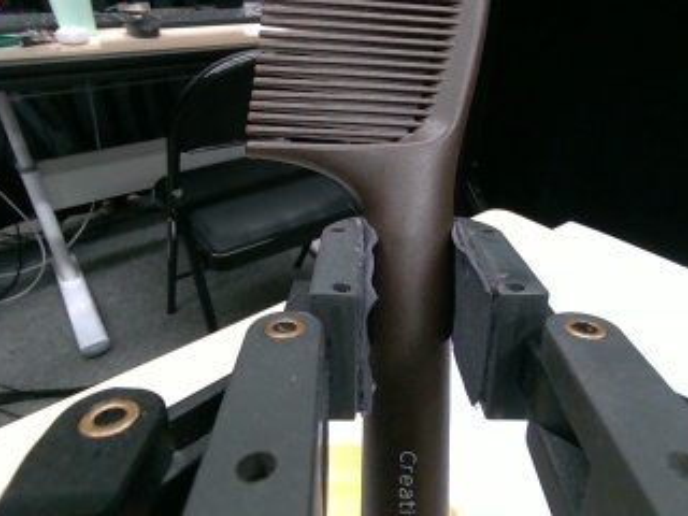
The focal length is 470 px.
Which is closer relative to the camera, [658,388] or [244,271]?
[658,388]

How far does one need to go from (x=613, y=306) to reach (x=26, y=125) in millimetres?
1743

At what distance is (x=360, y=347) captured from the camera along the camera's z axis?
81 mm

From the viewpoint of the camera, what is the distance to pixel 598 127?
1.06 m

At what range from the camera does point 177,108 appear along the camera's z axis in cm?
75.2

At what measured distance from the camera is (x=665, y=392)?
5.7 centimetres

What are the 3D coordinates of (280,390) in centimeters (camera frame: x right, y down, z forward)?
(-0.8, 1.7, 6.1)

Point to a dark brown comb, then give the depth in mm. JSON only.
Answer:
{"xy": [405, 138], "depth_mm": 101}

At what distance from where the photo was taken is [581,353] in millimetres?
65

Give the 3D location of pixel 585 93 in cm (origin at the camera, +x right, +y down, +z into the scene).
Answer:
(57.8, -39.3, 107.1)

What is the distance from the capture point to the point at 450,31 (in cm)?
10.1

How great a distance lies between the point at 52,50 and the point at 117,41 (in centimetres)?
12.7

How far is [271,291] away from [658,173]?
3.558ft

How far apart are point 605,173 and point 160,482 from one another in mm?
1223

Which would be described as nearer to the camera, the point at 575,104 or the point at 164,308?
the point at 575,104

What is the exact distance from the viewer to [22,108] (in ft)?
4.93

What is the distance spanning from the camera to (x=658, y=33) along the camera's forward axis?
89.3 cm

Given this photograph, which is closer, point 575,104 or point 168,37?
point 168,37
